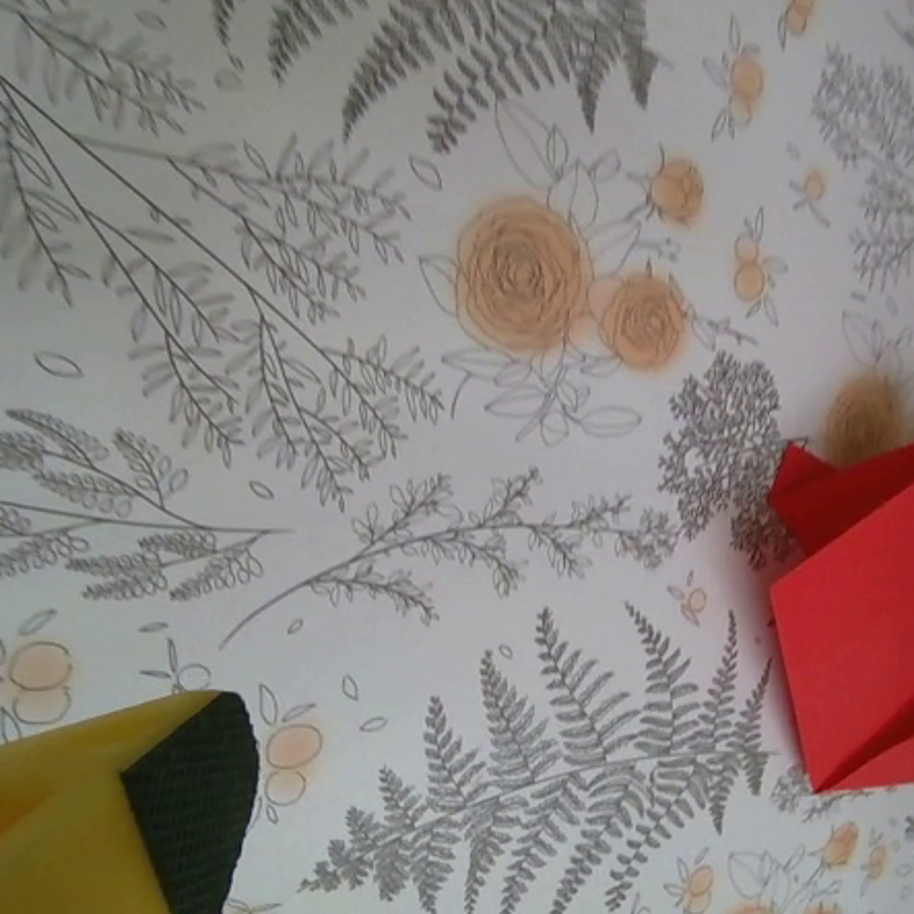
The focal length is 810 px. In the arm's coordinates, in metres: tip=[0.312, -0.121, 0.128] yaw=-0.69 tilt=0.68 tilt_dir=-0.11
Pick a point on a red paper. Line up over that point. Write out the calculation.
Red paper: at (886, 624)
Where the gripper would land: (319, 537)
Gap right in the picture: about 0.182 m
Gap up in the picture: about -0.053 m
Picture right, in the arm's axes = (cos(yaw), sin(yaw)) = (cos(-0.69), sin(-0.69)) = (0.771, -0.637)
Picture up, in the arm's axes = (-sin(yaw), cos(yaw)) = (0.637, 0.771)
Move = gap right * picture right + gap up * picture up = 0.182 * (0.771, -0.637) + (-0.053) * (0.637, 0.771) = (0.107, -0.157) m
New position = tip + move = (0.312, -0.121) + (0.107, -0.157) = (0.419, -0.278) m
Length of the move = sqrt(0.107^2 + (-0.157)^2) = 0.190 m
Lined up before moving (within 0.02 m)? 0.190 >= 0.02, so no
